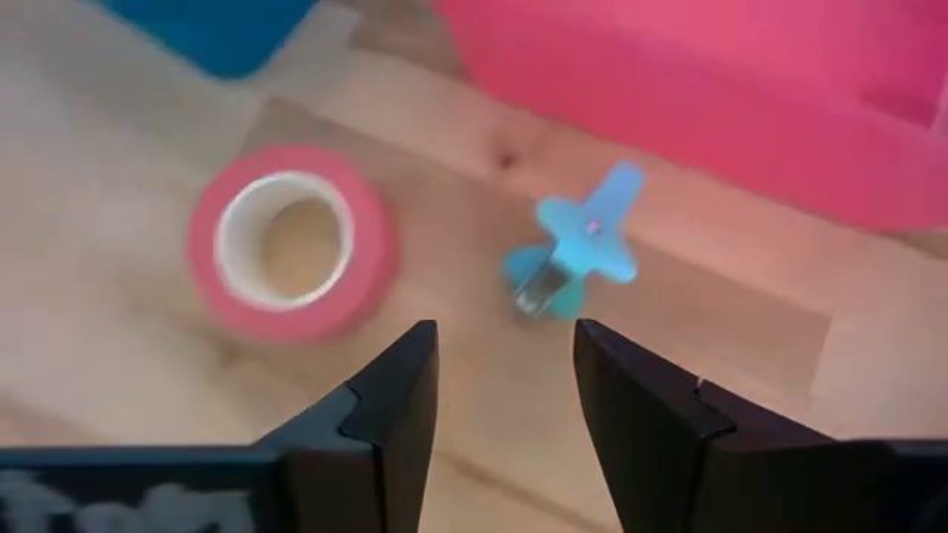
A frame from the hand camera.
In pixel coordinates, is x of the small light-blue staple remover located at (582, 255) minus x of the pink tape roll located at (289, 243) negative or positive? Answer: positive
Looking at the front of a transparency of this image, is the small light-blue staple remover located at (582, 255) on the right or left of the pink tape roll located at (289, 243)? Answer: right
